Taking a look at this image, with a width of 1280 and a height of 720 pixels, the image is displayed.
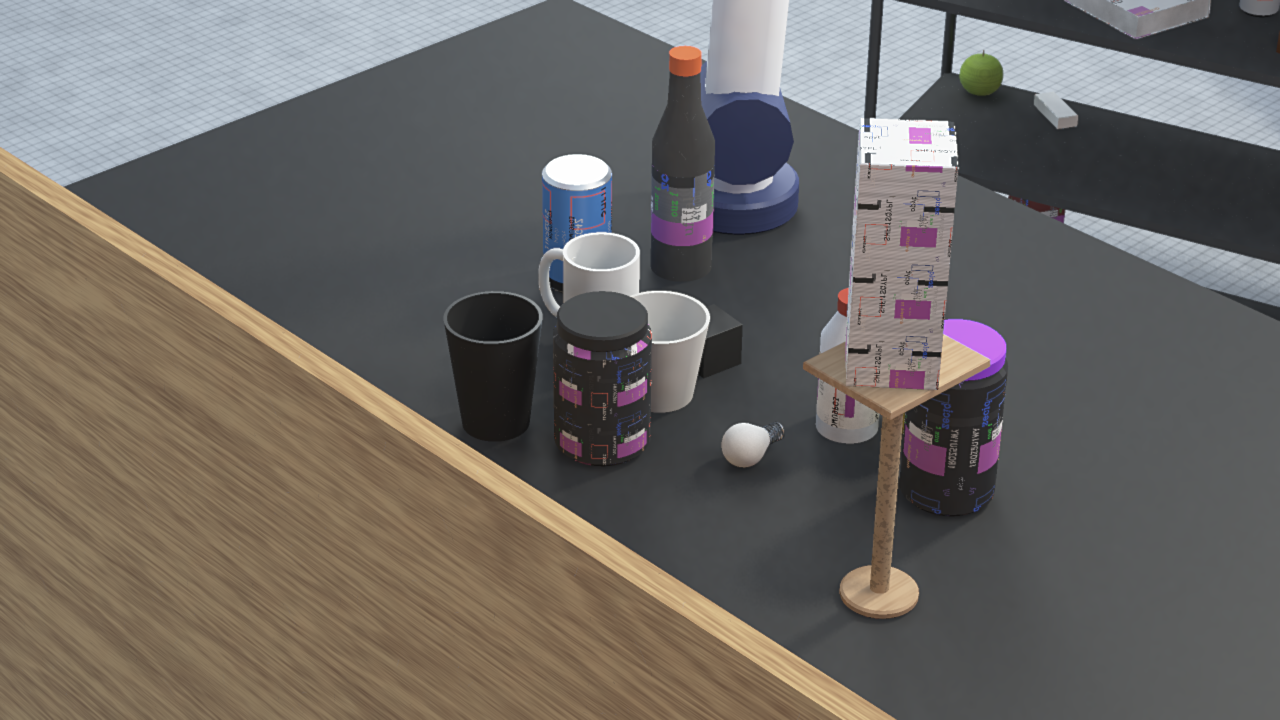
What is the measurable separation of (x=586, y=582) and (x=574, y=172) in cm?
98.3

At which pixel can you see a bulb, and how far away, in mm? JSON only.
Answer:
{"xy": [749, 442], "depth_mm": 2105}

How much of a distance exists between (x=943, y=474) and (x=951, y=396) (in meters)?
0.078

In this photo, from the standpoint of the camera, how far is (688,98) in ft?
7.540

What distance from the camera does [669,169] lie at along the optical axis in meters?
2.326

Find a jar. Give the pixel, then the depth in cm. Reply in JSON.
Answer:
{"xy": [957, 433], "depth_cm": 201.8}

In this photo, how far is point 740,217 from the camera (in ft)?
8.043

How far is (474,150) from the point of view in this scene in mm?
2612

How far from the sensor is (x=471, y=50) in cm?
281.6

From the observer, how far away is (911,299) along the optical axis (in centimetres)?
178.2

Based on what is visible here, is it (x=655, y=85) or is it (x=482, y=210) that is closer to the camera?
(x=482, y=210)

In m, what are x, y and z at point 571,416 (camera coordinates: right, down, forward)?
(-0.059, 0.048, 2.103)

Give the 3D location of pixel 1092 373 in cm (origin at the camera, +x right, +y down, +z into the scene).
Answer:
(41.6, 1.2, 225.9)

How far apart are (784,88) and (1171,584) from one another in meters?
2.465

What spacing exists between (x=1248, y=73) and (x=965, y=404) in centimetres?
141.3

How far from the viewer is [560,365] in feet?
6.847

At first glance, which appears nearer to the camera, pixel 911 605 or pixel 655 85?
pixel 911 605

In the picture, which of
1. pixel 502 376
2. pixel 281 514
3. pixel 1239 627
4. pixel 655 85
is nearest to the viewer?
pixel 281 514

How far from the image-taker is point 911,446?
2052mm
